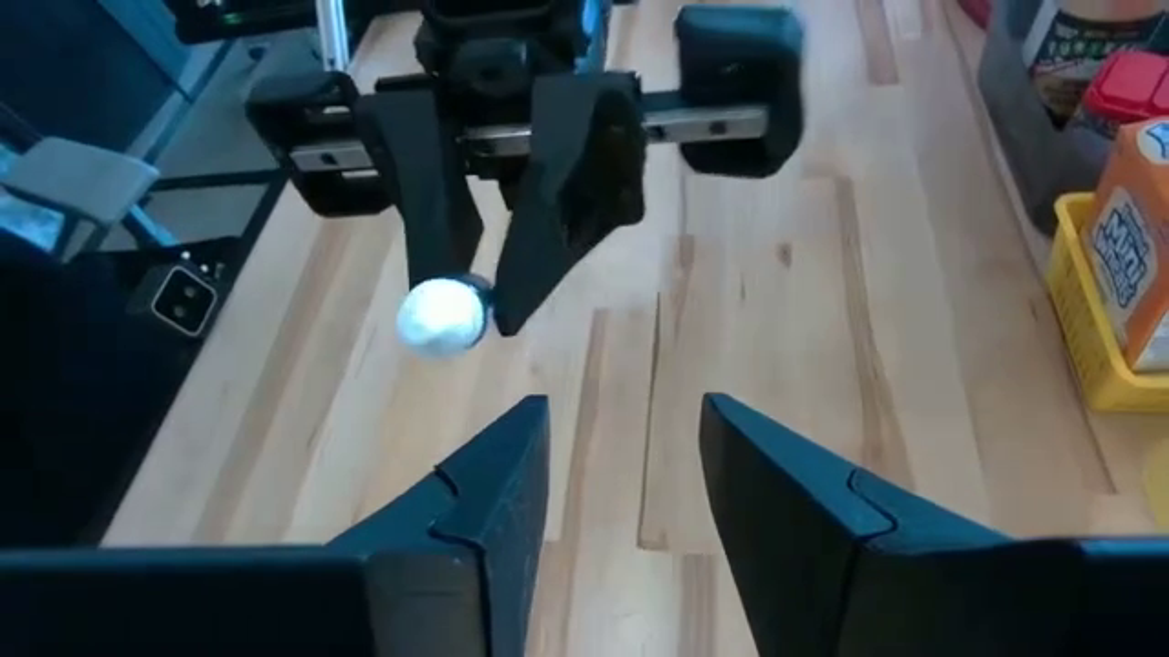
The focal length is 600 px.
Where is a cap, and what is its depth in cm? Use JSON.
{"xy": [441, 316], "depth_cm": 12.3}
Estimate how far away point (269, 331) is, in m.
0.46
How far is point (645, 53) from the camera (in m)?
0.55
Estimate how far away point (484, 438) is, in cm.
8.5
